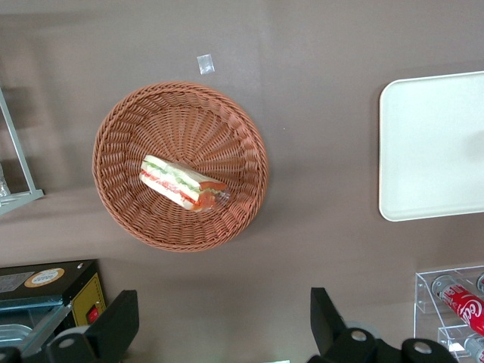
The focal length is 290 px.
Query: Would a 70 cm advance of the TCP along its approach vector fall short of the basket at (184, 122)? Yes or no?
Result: no
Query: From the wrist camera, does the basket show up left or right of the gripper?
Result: left
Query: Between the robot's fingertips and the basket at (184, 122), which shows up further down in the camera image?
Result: the robot's fingertips
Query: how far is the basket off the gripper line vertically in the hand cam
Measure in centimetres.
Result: 10.3 cm up
